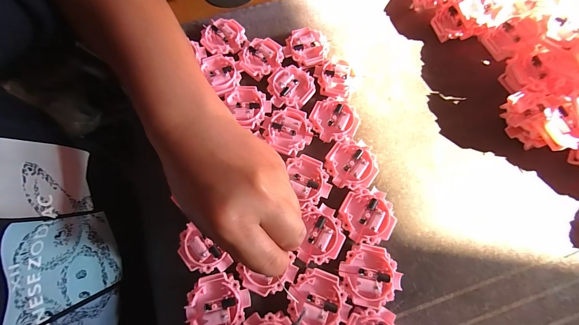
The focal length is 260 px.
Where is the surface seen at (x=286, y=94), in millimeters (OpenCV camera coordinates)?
(-3, -77, 296)

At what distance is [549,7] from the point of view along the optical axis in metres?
0.287

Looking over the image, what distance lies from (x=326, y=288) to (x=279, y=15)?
33.5cm

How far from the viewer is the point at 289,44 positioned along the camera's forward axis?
321 millimetres

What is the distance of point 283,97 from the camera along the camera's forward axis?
0.969 feet

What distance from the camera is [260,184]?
6.18 inches

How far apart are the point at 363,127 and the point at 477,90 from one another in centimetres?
15.0

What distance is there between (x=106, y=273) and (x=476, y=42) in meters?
0.507

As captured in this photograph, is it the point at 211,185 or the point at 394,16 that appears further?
the point at 394,16

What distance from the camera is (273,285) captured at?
0.775 ft

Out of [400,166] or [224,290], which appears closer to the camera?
[224,290]

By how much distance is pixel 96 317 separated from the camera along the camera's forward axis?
0.794ft

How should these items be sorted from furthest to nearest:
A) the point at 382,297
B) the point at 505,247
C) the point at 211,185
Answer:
the point at 505,247 → the point at 382,297 → the point at 211,185

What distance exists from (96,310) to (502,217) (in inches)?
16.06

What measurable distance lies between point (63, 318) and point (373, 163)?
1.008ft

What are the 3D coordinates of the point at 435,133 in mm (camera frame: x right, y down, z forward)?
(166, -33, 298)

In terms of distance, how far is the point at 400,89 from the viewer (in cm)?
31.6

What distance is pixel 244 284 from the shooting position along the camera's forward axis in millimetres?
237

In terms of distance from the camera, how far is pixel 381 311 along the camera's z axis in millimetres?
235

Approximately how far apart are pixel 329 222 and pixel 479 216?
0.157 meters

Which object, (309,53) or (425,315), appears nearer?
(425,315)

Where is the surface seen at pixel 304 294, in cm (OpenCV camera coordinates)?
(1.3, 12.1, 23.9)

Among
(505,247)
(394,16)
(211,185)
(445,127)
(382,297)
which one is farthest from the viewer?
(394,16)
